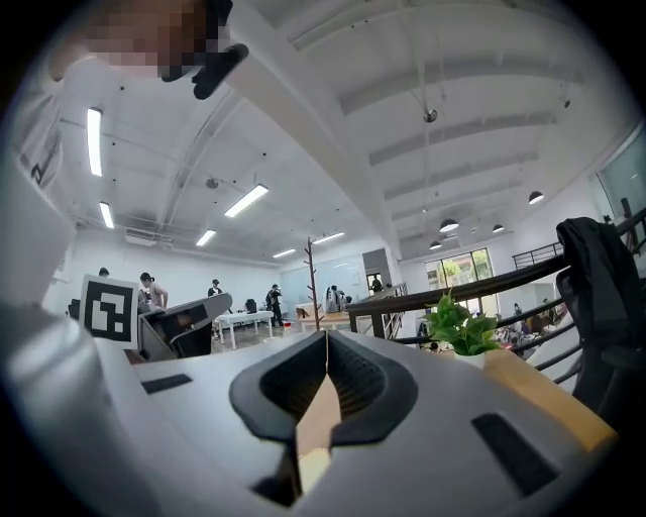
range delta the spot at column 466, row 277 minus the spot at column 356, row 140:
2.94m.
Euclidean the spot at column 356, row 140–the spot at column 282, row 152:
1.46m.
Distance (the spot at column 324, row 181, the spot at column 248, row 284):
5.29m.
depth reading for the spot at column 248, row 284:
6.22m.
